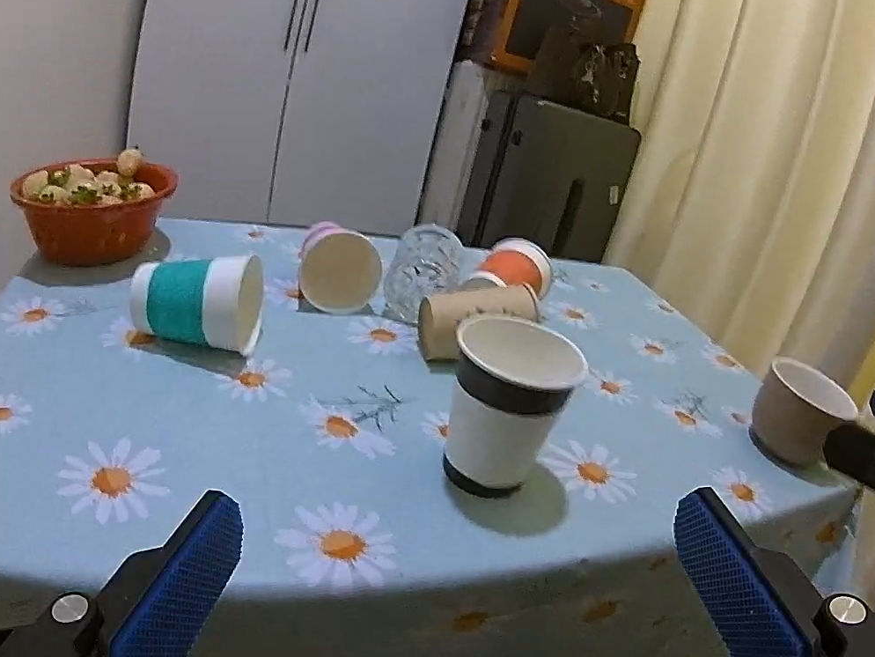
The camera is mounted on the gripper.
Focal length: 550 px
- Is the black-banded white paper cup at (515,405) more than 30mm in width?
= Yes
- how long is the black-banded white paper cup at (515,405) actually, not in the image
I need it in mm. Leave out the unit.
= 106
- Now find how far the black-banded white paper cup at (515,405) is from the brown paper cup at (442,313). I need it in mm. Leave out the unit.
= 159
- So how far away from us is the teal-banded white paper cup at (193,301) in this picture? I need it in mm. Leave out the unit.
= 345
